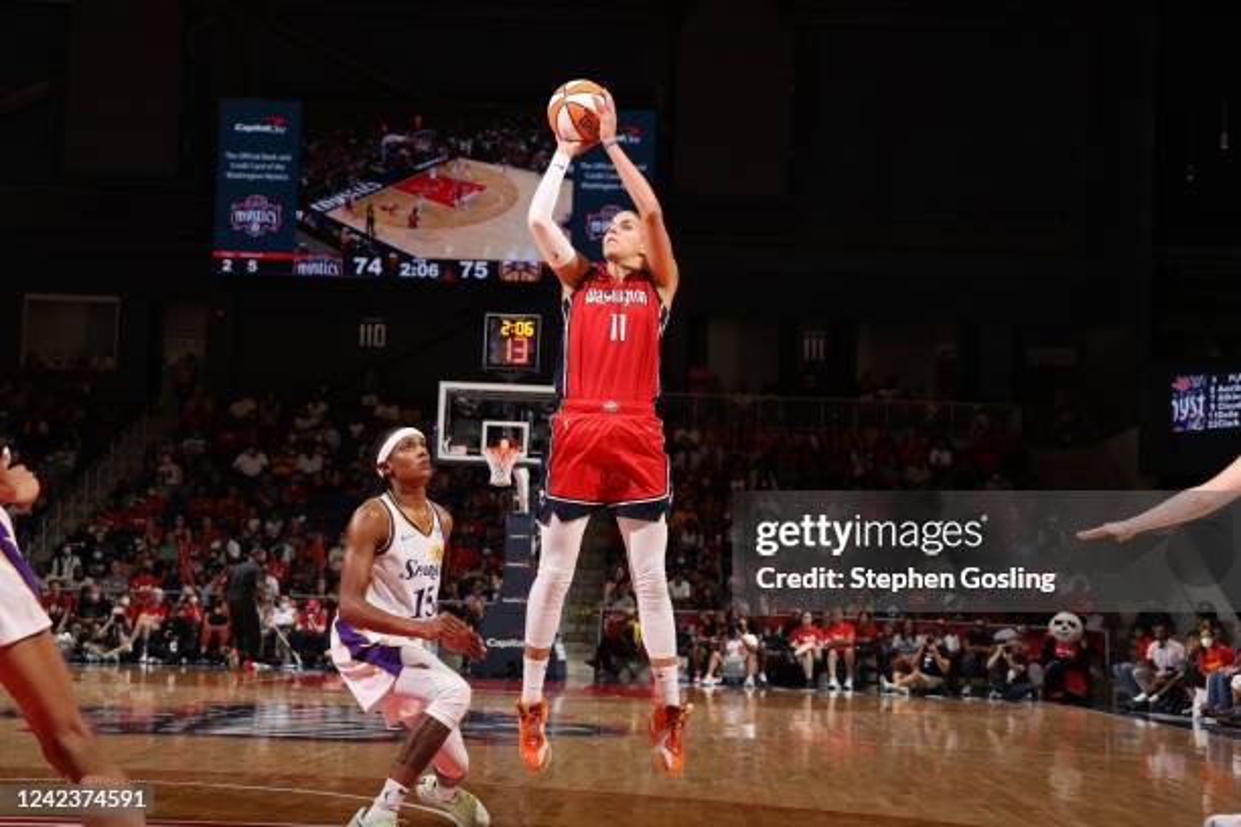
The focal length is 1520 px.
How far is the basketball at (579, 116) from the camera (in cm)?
667.6
